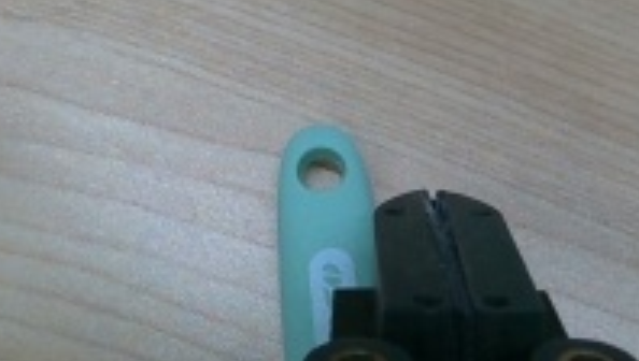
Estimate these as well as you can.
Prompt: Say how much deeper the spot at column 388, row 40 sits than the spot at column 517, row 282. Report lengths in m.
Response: That's about 0.051 m.

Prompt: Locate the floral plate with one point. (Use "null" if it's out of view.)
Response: null

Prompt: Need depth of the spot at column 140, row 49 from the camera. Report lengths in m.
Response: 0.132 m or so.

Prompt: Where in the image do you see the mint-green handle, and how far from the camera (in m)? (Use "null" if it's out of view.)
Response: column 317, row 243, 0.109 m

